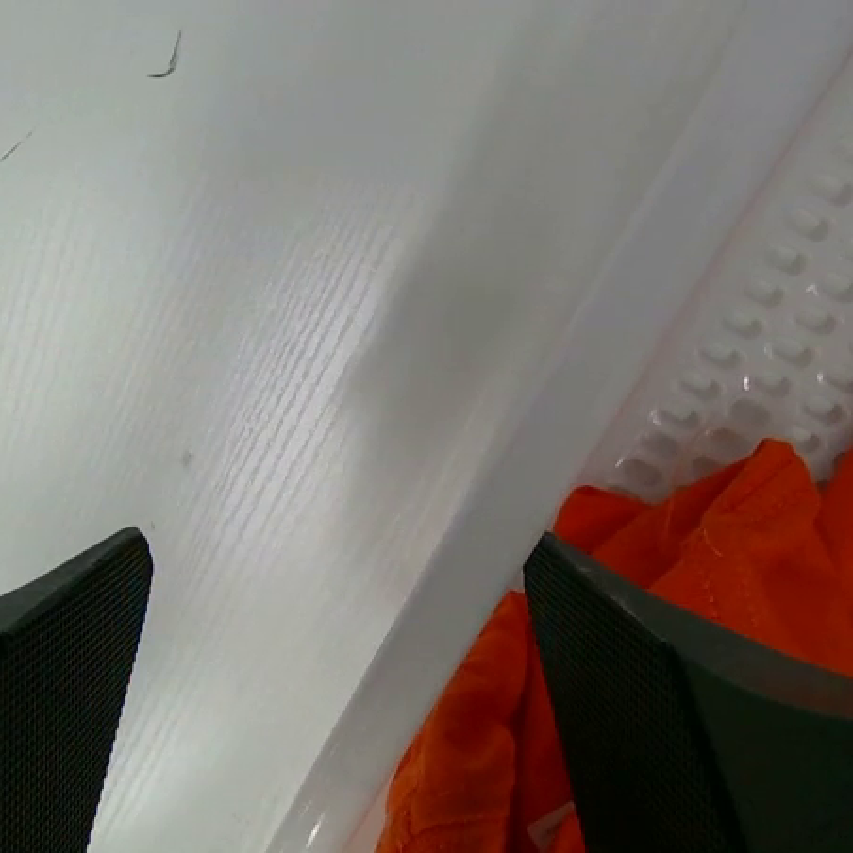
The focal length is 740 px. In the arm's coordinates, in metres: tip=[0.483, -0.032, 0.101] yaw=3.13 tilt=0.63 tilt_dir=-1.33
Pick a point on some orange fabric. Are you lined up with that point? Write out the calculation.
Orange fabric: pixel (831, 576)
Going straight down, the gripper lands at: (387, 440)
Gap right in the picture ≈ 0.117 m
Gap up in the picture ≈ -0.021 m
Picture right, in the arm's axes = (cos(yaw), sin(yaw)) = (cos(3.13), sin(3.13)) = (-1.000, 0.012)
Picture up, in the arm's axes = (-sin(yaw), cos(yaw)) = (-0.012, -1.000)
Move = gap right × picture right + gap up × picture up = 0.117 × (-1.000, 0.012) + (-0.021) × (-0.012, -1.000) = (-0.117, 0.022) m
New position = tip + move = (0.483, -0.032) + (-0.117, 0.022) = (0.366, -0.010) m
Distance to move = √((-0.117)² + 0.022²) = 0.119 m
Lined up (within 0.02 m)? 0.119 ≥ 0.02, so no
